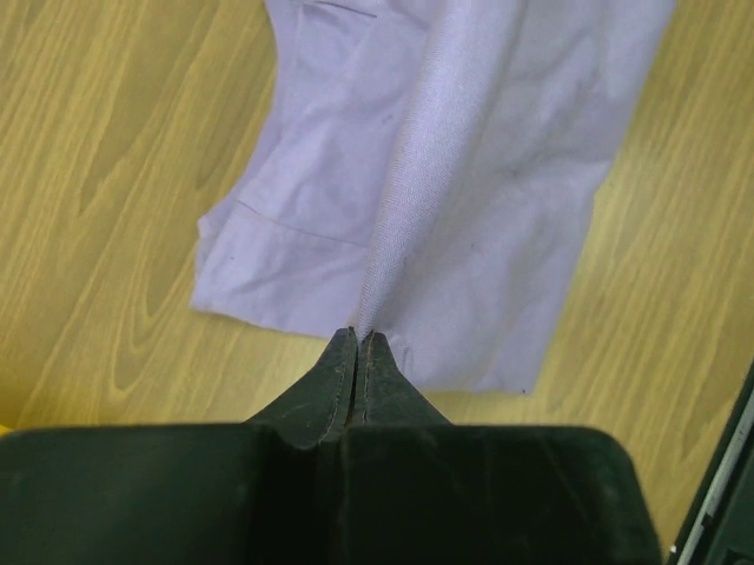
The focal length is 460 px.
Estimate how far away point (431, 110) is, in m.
0.143
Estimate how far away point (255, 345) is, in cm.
31.9
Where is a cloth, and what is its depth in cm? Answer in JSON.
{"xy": [409, 203], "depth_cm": 14.2}
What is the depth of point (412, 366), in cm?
27.9
